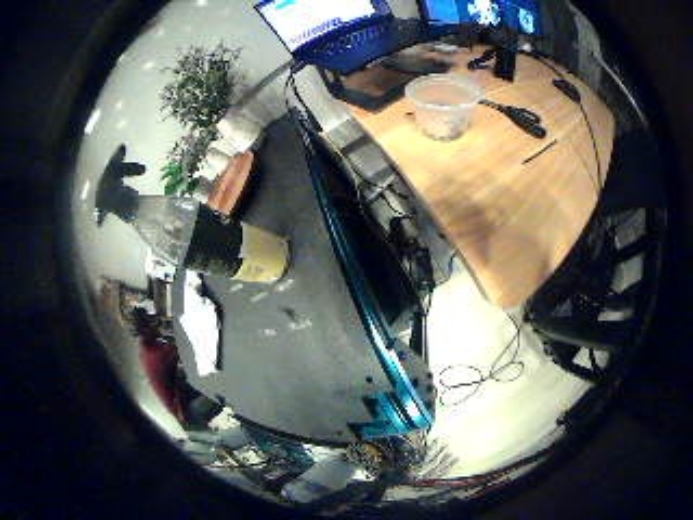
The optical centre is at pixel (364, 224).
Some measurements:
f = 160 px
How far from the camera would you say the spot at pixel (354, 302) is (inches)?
About 7 in.
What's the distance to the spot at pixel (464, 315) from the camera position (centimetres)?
About 75 cm.
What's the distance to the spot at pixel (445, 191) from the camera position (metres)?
About 0.21 m.
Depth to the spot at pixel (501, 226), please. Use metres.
About 0.17 m.
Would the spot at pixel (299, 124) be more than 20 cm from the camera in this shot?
Yes.
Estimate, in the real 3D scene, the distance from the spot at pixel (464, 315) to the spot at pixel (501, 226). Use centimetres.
About 87 cm.
